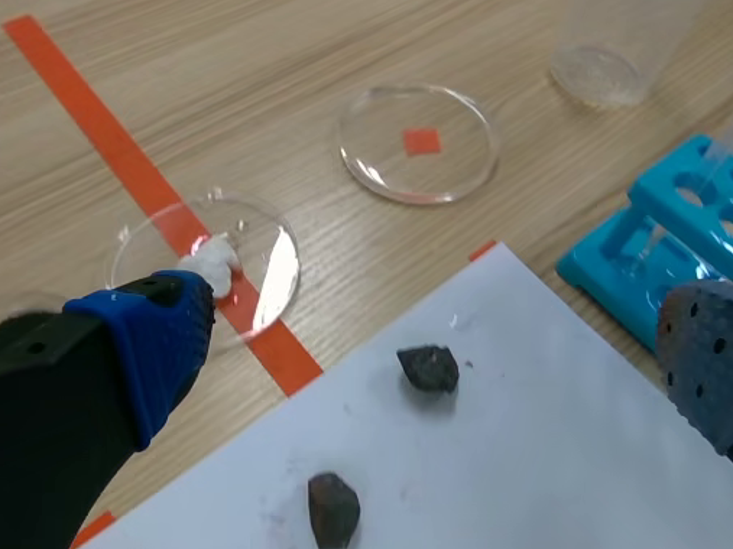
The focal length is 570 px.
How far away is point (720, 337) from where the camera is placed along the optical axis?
3.59 inches

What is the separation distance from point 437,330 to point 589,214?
0.118 meters

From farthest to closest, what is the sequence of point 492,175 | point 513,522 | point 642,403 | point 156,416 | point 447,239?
1. point 492,175
2. point 447,239
3. point 642,403
4. point 513,522
5. point 156,416

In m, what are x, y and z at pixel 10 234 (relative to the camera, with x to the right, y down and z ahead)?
(-0.180, -0.020, 0.287)

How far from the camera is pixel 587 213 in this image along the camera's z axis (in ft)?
1.038

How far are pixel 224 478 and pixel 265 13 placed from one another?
313mm

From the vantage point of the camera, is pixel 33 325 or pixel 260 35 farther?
pixel 260 35

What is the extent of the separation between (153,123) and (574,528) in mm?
303

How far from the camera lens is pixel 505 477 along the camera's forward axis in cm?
23.4

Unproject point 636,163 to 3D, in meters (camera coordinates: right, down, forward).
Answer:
(0.162, -0.066, 0.340)

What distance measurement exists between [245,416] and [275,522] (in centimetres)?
4.6

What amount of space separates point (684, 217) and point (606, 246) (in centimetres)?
6.0

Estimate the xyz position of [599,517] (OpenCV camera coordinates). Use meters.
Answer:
(0.095, 0.100, 0.228)

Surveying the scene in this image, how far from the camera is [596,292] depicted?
10.95 inches

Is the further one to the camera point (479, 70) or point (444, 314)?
point (479, 70)

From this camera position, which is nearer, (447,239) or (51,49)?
(447,239)

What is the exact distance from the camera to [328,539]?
0.205 m

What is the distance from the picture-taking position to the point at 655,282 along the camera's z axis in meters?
0.277

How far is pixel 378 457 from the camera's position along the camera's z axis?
23.6 cm

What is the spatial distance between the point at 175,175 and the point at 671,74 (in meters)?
0.331

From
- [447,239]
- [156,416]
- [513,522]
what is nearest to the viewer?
[156,416]

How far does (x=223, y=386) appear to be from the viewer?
25.0 cm

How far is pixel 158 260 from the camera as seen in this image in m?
0.284
